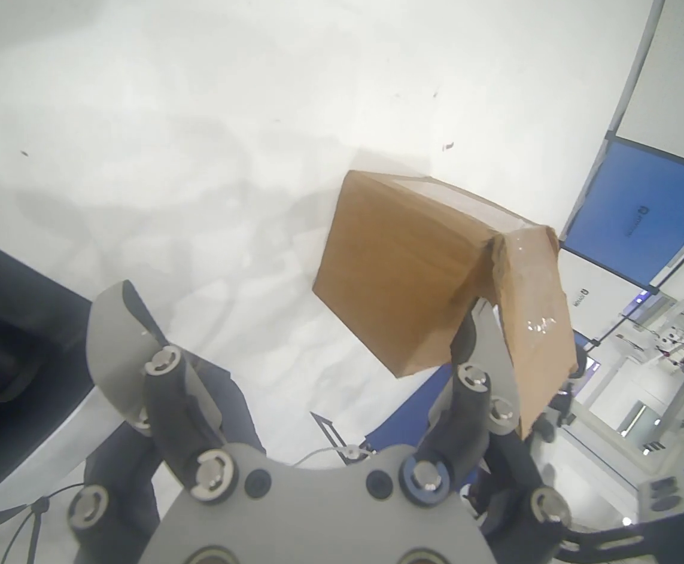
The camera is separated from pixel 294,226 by 0.150 meters.
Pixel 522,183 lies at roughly 0.328 meters from the camera.
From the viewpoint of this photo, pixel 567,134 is 0.336 meters away.
